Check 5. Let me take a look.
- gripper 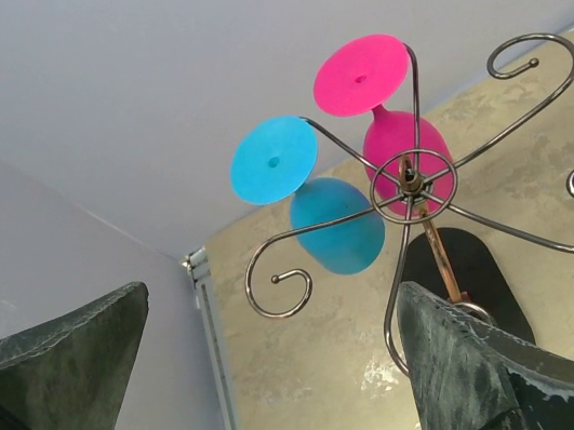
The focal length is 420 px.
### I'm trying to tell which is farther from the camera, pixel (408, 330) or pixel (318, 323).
Pixel (318, 323)

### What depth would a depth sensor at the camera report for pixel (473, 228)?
0.565 meters

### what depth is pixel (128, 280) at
0.649 meters

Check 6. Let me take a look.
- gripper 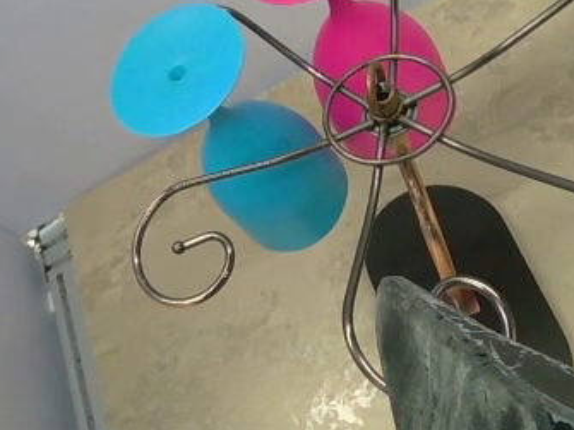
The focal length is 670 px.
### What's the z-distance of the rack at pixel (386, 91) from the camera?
0.287 meters

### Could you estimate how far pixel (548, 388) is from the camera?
0.090 meters

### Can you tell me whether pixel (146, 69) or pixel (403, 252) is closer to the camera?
Pixel (146, 69)

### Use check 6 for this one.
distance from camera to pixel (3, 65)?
0.594 meters

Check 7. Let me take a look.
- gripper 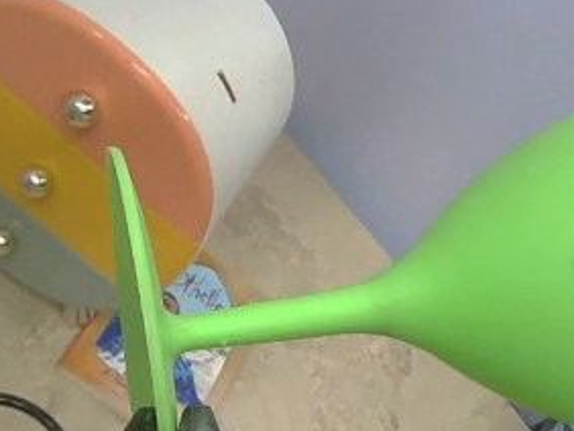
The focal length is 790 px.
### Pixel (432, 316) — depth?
0.154 meters

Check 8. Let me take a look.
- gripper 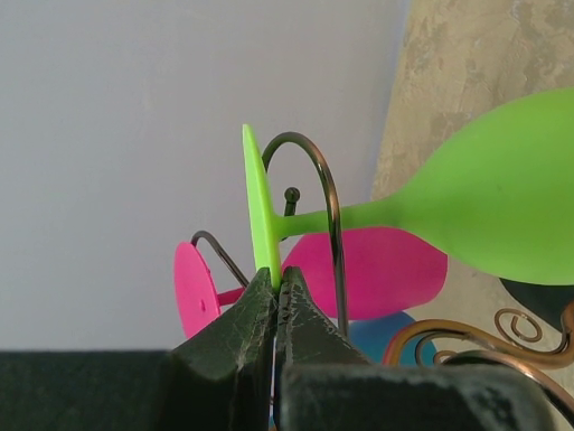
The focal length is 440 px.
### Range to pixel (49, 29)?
0.368 meters

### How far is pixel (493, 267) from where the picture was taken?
0.152 meters

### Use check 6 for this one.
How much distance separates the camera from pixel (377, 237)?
0.608 meters

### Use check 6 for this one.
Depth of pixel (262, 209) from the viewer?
0.398 meters

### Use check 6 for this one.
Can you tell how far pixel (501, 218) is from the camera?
0.577 meters

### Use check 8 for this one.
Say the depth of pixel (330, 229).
0.148 meters

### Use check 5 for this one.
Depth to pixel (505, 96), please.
0.632 meters

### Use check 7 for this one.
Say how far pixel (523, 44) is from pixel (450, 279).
0.714 meters

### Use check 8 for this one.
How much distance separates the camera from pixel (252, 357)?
0.076 meters

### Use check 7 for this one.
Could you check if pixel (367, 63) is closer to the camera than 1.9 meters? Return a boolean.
True

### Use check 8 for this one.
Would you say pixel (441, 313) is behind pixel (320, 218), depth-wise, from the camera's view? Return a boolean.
True

